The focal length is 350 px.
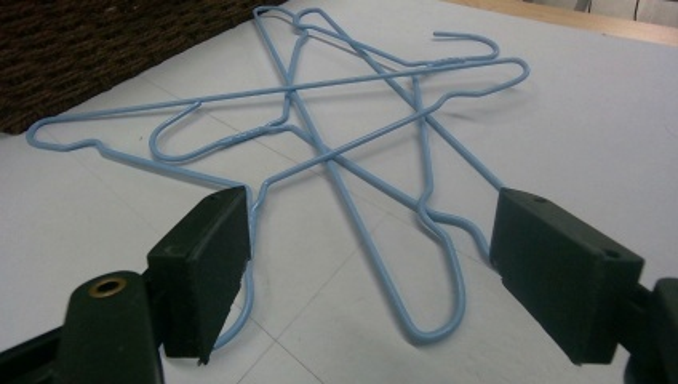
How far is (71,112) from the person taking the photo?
11.70 inches

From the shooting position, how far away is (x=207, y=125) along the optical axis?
10.71 inches

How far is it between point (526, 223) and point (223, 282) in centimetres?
7.3

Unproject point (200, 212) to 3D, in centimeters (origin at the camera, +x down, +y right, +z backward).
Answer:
(0.5, -3.3, -8.3)

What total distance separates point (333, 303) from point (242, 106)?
0.614ft

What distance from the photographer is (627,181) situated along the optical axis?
20.5 centimetres

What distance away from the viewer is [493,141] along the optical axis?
237mm

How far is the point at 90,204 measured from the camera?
22.4 centimetres

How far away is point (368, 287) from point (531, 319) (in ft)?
0.246

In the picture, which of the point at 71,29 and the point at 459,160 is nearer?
the point at 459,160

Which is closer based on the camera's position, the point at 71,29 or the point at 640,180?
the point at 640,180

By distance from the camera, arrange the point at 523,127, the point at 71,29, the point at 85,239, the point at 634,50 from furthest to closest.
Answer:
1. the point at 634,50
2. the point at 71,29
3. the point at 523,127
4. the point at 85,239

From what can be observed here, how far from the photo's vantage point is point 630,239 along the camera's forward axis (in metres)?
0.179

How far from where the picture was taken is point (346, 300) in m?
0.169

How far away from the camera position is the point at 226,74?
322mm

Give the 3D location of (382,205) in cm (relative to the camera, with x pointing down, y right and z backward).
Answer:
(0.9, 2.6, -20.7)

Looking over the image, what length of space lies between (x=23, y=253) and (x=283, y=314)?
0.535 ft

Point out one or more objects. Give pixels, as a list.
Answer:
- hangers (352, 136)
